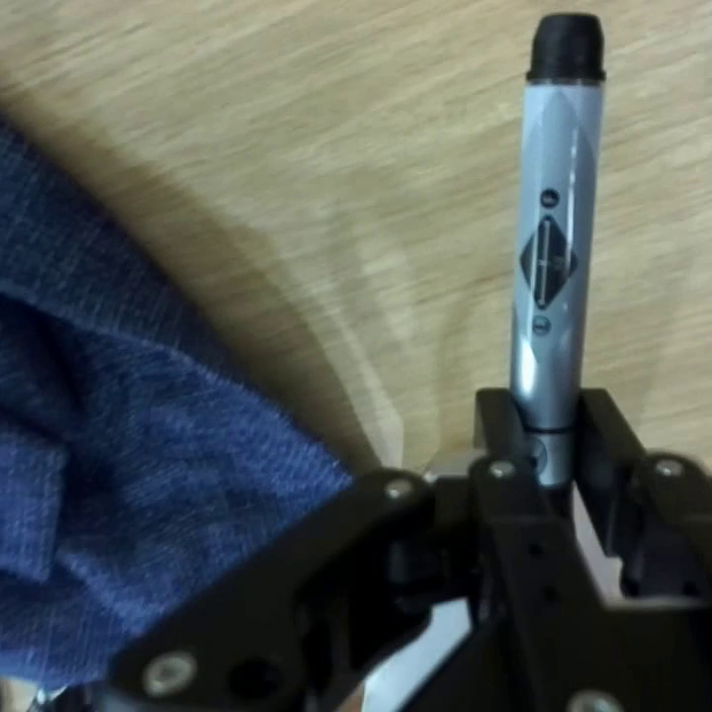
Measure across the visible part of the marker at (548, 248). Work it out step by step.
True span ≈ 1.5 cm
Edges: (517, 246), (589, 251)
Span in pixels = sqrt((589 - 517)^2 + (251 - 246)^2) = 72 px
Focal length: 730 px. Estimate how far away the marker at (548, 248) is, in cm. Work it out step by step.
Distance from the camera = focal length * true span / span in pixels = 730 * 1.5 / 72 = 15.2 cm
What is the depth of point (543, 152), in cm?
14.6
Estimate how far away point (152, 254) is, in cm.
26.5
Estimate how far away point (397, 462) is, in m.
0.297
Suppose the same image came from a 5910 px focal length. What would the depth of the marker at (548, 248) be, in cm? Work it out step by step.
Distance from the camera = focal length * true span / span in pixels = 5910 * 1.5 / 72 = 123.1 cm
